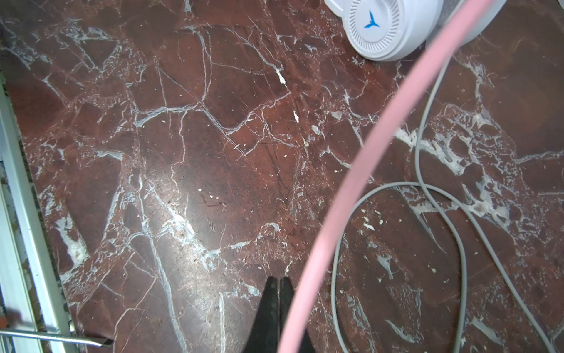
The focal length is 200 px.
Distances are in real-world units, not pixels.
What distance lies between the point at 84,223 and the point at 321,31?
35.4cm

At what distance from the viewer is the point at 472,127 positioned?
0.242 m

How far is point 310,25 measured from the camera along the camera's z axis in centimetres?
26.6

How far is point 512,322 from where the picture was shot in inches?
7.98

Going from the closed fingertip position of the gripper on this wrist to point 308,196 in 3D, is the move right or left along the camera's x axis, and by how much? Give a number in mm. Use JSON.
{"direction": "right", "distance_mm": 37}

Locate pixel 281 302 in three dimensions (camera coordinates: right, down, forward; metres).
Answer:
(0.002, 0.047, 0.076)

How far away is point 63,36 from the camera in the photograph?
0.256 meters

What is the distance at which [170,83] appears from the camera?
0.246 metres

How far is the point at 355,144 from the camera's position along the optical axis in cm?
23.5

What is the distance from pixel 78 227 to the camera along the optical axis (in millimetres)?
213

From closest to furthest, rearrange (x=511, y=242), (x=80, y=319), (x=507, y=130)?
(x=80, y=319) → (x=511, y=242) → (x=507, y=130)

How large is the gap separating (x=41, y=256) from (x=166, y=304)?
140 mm

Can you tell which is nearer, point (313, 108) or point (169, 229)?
point (169, 229)

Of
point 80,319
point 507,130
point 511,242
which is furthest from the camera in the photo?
point 507,130

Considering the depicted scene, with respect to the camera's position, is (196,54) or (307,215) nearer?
(307,215)

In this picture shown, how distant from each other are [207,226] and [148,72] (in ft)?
0.641

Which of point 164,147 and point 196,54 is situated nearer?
point 164,147

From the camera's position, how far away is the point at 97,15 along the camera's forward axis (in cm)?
26.3

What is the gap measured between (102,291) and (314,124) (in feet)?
0.924

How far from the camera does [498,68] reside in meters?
0.257

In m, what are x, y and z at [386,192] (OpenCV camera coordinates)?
(0.125, 0.021, 0.225)

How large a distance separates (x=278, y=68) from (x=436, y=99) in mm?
202

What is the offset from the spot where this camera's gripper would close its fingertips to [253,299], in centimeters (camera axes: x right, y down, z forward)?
(-2.3, 7.1, 10.8)

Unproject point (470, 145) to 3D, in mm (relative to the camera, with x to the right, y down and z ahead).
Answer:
(232, -31, 237)

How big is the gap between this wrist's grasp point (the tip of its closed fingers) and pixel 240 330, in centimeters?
14.5

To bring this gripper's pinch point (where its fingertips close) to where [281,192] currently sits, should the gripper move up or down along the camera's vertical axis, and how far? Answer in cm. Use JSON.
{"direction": "up", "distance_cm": 2.9}

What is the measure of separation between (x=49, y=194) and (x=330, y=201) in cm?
31.1
